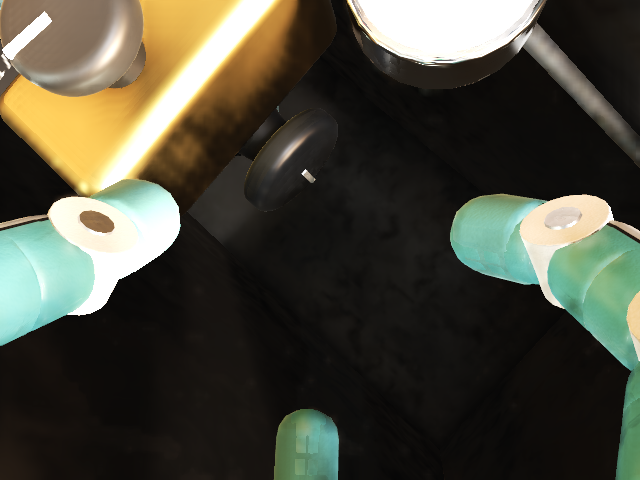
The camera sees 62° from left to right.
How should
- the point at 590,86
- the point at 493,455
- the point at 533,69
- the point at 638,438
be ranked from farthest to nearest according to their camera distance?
the point at 493,455
the point at 533,69
the point at 590,86
the point at 638,438

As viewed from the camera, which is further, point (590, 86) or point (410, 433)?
point (410, 433)

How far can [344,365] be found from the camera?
24.28 inches

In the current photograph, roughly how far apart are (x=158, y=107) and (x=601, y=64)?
0.208 meters

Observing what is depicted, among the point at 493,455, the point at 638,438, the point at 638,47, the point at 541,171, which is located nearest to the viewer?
the point at 638,438

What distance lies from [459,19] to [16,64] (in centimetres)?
10.9

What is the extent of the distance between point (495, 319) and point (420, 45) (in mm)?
530

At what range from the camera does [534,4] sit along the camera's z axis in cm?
13.5

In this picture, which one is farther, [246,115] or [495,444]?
[495,444]

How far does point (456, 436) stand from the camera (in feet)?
1.944

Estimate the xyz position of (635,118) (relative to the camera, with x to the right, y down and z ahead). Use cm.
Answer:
(15.7, -6.1, 26.4)

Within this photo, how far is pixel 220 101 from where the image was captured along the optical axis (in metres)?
0.162

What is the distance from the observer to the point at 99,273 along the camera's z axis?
0.095 m

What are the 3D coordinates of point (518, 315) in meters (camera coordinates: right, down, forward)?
(0.230, 0.087, 0.612)

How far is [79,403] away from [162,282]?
0.192 m

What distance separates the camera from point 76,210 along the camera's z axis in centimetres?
9.7

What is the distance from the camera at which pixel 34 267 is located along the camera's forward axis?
8.2 centimetres

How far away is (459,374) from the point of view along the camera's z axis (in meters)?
0.618

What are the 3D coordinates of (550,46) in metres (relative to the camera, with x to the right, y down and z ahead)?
(0.096, -0.081, 0.221)

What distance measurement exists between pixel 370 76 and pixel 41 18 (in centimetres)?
47.4

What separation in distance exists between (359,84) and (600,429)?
44.4 cm

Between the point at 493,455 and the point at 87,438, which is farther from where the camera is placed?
the point at 493,455

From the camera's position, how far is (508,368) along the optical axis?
24.01 inches
